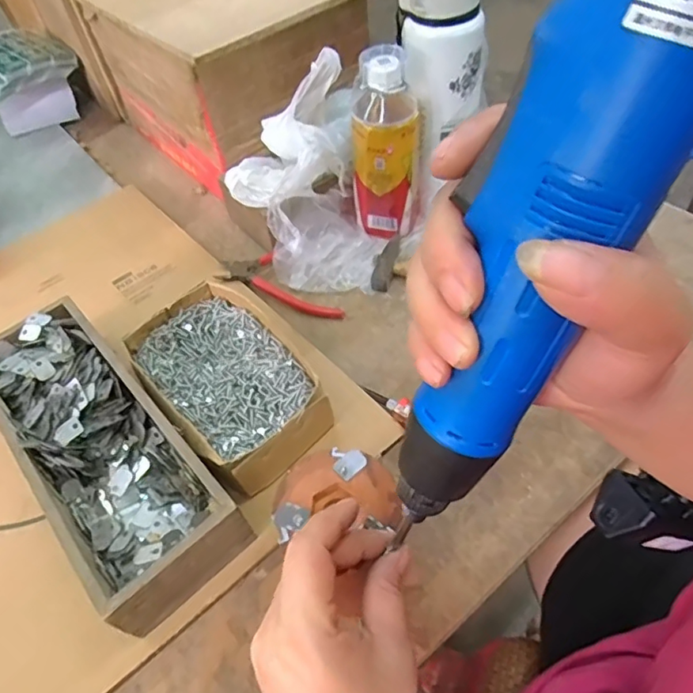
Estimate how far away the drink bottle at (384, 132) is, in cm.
55.5
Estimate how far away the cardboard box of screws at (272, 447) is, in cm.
47.2
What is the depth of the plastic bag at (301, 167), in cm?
57.3
